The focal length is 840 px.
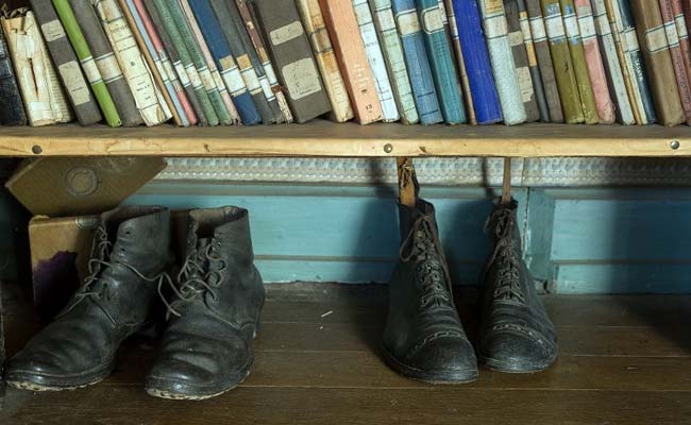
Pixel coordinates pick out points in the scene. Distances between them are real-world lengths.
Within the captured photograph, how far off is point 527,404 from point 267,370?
1.39 ft

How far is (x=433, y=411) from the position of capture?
49.8 inches

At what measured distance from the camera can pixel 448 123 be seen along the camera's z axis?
4.34 feet

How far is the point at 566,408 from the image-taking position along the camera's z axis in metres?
1.27

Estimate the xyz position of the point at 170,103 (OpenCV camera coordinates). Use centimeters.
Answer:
(-27, -17, 131)

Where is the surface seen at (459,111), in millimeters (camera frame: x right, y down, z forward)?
(179, -159, 1316)

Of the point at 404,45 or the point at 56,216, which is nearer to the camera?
the point at 404,45

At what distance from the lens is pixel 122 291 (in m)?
1.41

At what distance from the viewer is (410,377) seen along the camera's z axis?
1.35 m

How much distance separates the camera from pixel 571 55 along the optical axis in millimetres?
1299

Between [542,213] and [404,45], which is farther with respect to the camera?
[542,213]

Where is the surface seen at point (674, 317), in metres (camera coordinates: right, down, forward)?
(0.63, 0.20, 1.60)

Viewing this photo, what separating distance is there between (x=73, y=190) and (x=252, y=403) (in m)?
0.58

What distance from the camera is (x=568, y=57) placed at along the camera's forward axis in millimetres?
1299

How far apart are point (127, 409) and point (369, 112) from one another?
0.59m

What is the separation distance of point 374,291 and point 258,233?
265mm

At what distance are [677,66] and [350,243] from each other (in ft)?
2.36

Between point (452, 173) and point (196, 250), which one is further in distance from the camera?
point (452, 173)

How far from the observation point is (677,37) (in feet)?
4.16

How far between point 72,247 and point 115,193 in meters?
0.13

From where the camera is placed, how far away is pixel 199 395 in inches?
49.6
